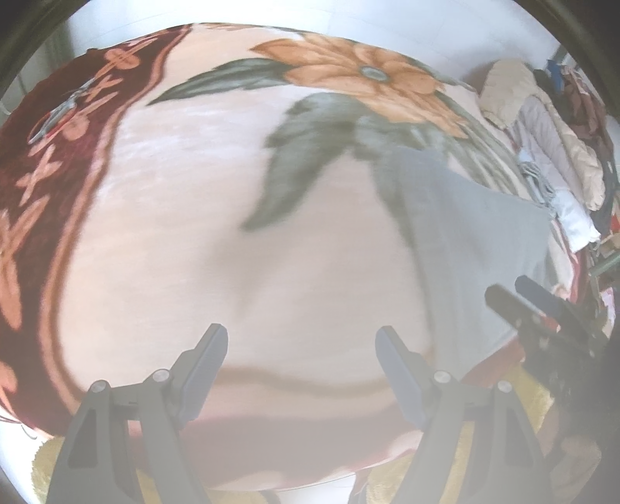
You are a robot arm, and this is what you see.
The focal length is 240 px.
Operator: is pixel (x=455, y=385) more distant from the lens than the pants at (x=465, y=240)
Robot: No
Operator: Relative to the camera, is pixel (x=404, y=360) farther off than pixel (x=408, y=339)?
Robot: No
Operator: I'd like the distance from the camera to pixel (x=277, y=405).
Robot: 127mm or so.
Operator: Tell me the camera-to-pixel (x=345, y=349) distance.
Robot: It's roughly 146mm from the lens.
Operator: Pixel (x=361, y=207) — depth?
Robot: Approximately 186mm.
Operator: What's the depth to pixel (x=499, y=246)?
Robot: Estimated at 201mm.
